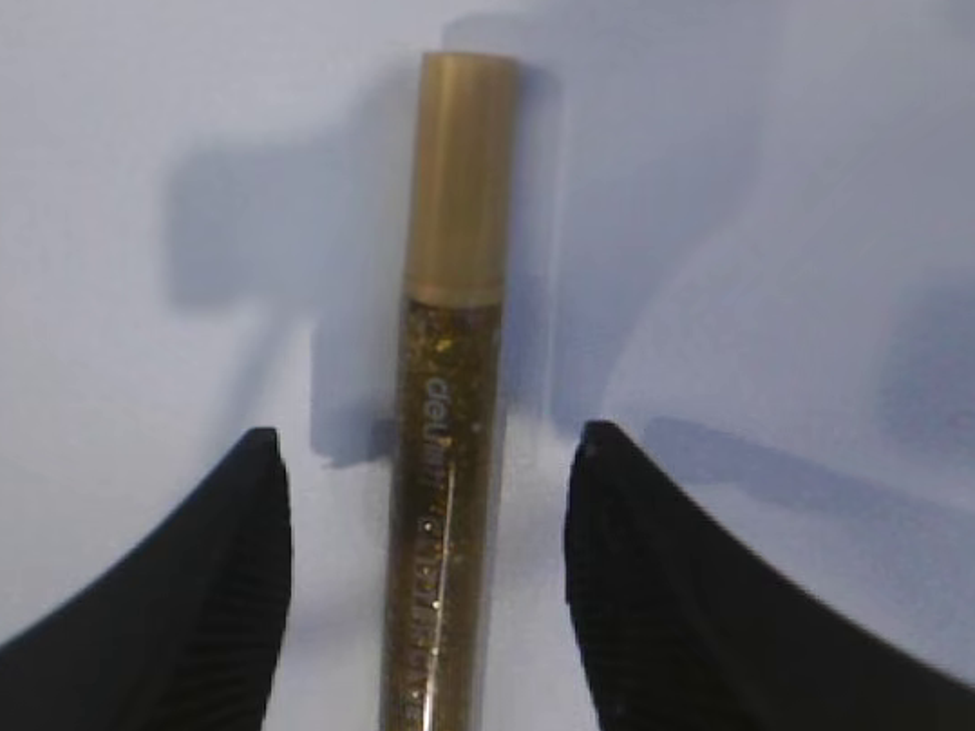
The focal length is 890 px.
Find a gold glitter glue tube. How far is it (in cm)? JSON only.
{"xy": [458, 225], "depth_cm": 11.5}
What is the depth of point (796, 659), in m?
0.07
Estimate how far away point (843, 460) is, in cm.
12.9
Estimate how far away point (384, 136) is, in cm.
12.7
